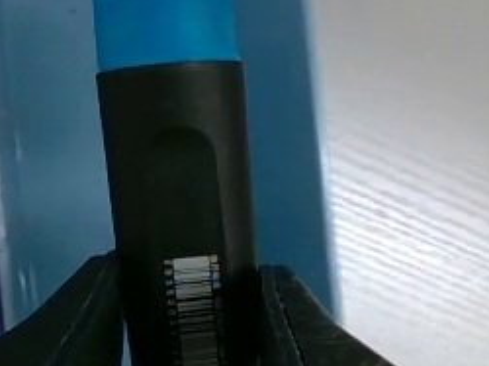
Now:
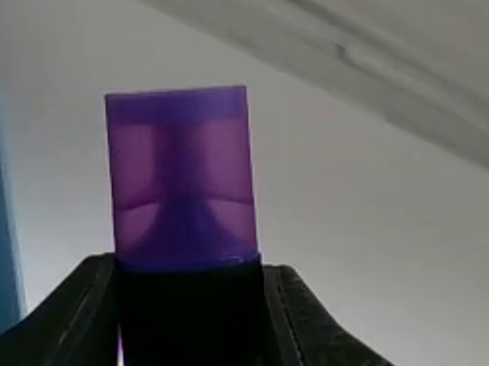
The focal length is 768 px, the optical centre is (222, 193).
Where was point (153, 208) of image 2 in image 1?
moved
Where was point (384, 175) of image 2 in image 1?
out of view
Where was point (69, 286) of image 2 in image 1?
on the gripper
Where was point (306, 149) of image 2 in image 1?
out of view
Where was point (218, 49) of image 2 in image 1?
out of view
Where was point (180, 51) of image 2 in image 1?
out of view
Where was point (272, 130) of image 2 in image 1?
out of view
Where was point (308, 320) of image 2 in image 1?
on the gripper
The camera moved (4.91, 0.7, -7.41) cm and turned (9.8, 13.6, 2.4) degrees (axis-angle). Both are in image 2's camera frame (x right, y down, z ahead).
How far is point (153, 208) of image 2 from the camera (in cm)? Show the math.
Same point in image 1: it moved, so can't triangulate
Depth by eye ≈ 13.1 cm
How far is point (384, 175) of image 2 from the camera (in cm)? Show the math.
Same point in image 1: out of view, so can't triangulate
Depth by eye ≈ 40.6 cm
